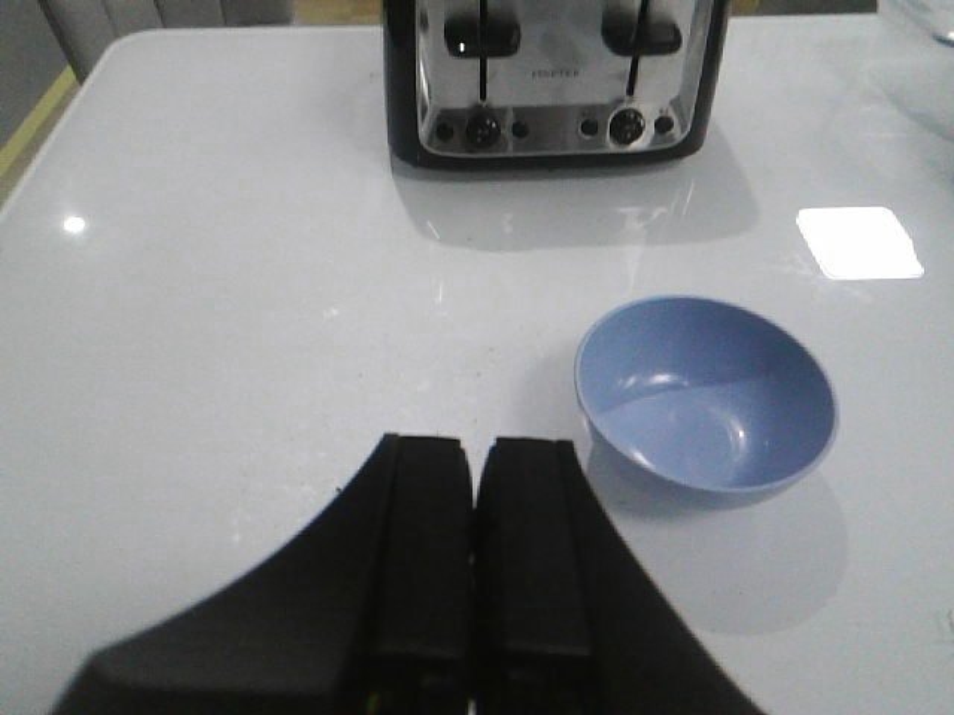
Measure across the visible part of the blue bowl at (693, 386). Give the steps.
True size ≈ 13.1 cm
Opposite edges: (586, 335), (821, 452)
Apparent size = sqrt((821 - 586)^2 + (452 - 335)^2) = 263 px
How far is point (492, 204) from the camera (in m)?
0.591
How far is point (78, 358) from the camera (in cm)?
47.6
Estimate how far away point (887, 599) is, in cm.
36.2
